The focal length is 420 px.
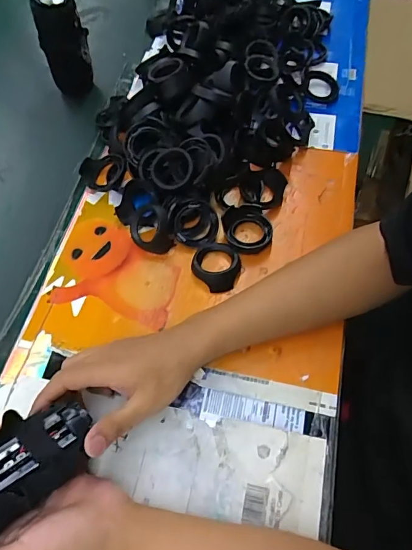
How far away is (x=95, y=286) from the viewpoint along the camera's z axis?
537 millimetres

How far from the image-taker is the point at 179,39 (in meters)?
0.739

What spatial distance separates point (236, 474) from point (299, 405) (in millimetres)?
96

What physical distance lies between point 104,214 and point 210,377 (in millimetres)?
269

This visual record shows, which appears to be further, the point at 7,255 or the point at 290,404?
the point at 7,255

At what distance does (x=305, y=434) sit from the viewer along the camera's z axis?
0.445 meters

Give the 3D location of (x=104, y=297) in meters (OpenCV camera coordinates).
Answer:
(-0.125, 0.027, 0.529)

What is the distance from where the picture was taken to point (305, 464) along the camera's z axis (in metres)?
0.430

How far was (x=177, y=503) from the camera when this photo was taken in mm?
424

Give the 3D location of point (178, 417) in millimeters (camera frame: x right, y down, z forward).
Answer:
(-30, 154, 462)

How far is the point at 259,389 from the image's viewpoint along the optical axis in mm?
470

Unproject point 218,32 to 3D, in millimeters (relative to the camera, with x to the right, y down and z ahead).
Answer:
(19, -384, 665)

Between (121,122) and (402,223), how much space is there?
410 millimetres

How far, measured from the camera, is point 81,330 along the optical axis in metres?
0.510

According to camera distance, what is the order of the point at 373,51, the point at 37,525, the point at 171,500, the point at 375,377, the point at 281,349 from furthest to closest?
the point at 373,51
the point at 375,377
the point at 281,349
the point at 171,500
the point at 37,525

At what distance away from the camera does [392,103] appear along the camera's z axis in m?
0.989

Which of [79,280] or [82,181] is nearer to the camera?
[79,280]

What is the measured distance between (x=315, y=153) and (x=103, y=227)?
1.070 feet

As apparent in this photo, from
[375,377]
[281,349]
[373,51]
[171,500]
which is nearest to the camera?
[171,500]

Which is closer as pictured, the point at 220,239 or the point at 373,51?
the point at 220,239

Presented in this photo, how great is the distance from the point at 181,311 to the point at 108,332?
0.089 metres

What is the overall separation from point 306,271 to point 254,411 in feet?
0.528

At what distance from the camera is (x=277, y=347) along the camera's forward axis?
0.488m
